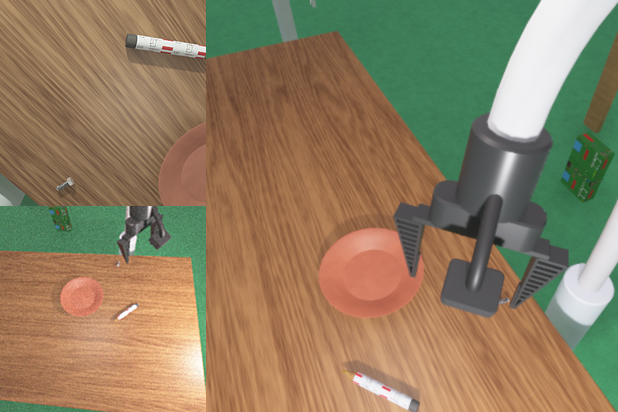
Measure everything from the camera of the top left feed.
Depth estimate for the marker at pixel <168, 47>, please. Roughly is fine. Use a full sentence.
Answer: The distance from the camera to the marker at pixel <168, 47> is 320 millimetres.
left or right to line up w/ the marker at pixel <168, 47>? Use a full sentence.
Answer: The side of the gripper that the marker at pixel <168, 47> is on is the right.
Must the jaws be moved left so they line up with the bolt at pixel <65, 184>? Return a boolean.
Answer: true
